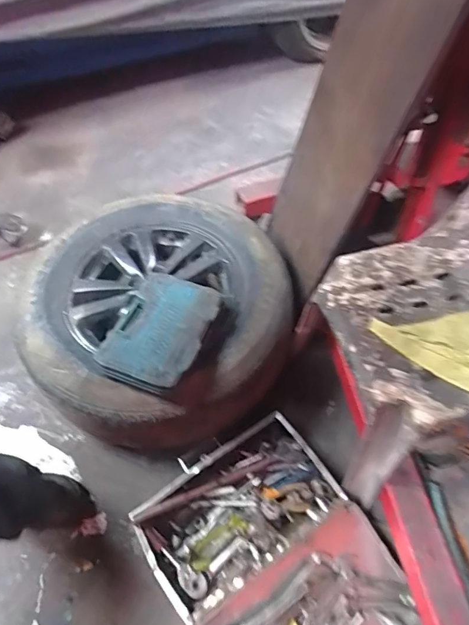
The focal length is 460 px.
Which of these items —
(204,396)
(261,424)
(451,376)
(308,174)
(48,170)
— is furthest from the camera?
(48,170)

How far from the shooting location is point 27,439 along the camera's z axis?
1.15 meters

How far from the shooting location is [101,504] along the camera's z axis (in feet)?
3.54

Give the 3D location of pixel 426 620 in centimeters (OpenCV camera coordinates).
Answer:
(33.2, 53.2, 78.5)

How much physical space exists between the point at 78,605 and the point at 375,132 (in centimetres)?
121.3

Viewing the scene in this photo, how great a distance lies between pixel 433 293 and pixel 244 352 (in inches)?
16.26

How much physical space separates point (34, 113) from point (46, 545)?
172.1 cm

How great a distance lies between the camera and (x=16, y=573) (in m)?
0.99

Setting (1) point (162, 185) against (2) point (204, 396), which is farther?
(1) point (162, 185)

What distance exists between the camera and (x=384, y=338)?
2.789 ft

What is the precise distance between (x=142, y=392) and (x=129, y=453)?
0.26 m

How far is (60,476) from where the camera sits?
1081mm

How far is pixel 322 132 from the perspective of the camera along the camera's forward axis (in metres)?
1.20

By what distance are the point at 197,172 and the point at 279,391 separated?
997 mm

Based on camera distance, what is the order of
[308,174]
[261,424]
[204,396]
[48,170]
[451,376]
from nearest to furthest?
1. [451,376]
2. [204,396]
3. [261,424]
4. [308,174]
5. [48,170]

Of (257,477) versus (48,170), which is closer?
(257,477)

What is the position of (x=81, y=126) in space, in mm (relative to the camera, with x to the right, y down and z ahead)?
(-647, -783, 1941)

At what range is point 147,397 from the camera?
37.79 inches

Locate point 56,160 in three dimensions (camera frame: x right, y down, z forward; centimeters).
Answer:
(-69.6, -59.6, 179.8)

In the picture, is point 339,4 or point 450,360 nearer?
point 450,360

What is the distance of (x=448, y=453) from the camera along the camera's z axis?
3.258 feet

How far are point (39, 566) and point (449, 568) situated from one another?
0.84 m

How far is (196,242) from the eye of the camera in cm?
125.0
